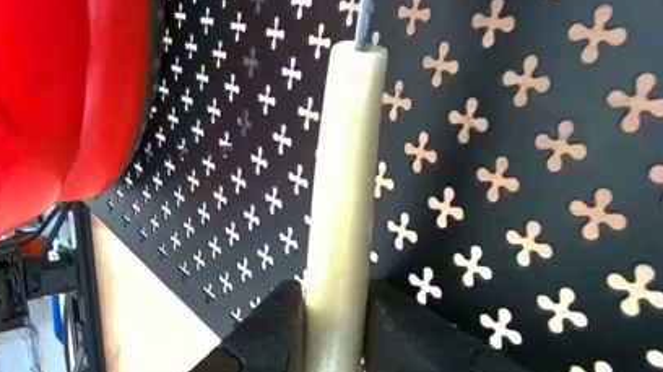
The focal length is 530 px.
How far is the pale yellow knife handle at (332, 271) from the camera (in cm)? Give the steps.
True size ~ 1.1 cm
Edges: (308, 269), (368, 274)
Size in pixels = sqrt((368 - 308)**2 + (274 - 269)**2) = 60 px
Depth = focal length * true size / size in pixels = 530 * 1.1 / 60 = 9.7 cm
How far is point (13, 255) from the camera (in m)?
0.63
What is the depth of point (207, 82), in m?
0.15
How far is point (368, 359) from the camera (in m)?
0.10
